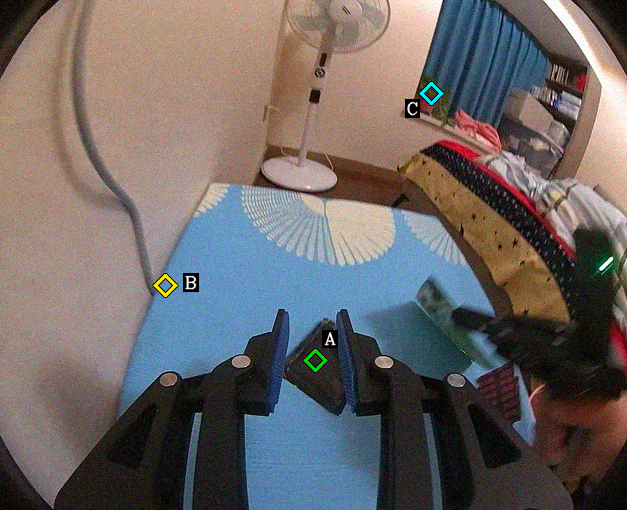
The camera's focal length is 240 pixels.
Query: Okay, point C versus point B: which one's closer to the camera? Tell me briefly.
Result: Comparing point C with point B, the nearer to the camera is point B.
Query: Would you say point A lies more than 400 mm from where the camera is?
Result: no
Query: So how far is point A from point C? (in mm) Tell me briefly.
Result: The distance from point A to point C is 1731 mm.
